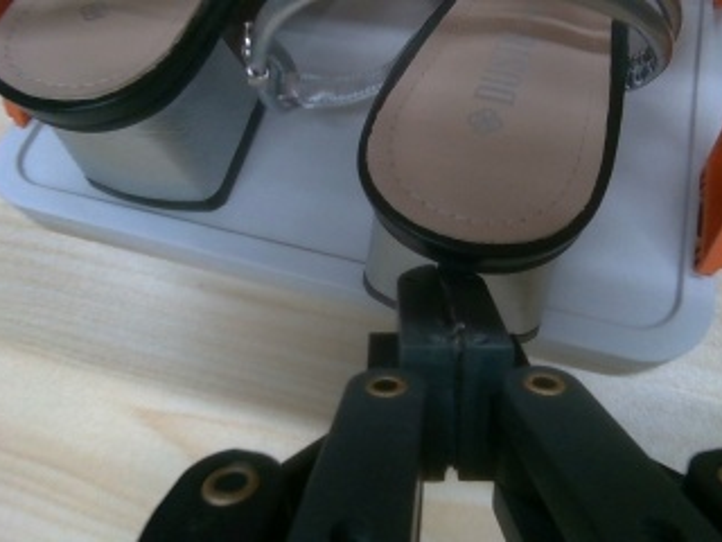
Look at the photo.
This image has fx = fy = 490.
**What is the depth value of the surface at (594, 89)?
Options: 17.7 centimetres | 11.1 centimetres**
11.1 centimetres

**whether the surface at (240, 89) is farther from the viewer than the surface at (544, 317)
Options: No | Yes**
Yes

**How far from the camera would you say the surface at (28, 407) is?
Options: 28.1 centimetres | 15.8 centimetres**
15.8 centimetres

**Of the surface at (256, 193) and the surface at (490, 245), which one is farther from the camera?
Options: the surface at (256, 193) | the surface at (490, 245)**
the surface at (256, 193)

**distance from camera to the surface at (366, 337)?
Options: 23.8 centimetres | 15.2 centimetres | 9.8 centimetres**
15.2 centimetres

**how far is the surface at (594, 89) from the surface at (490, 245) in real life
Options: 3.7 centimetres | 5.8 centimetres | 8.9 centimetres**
5.8 centimetres

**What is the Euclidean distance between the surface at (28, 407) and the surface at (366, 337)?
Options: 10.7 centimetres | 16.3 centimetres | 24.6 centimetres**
10.7 centimetres

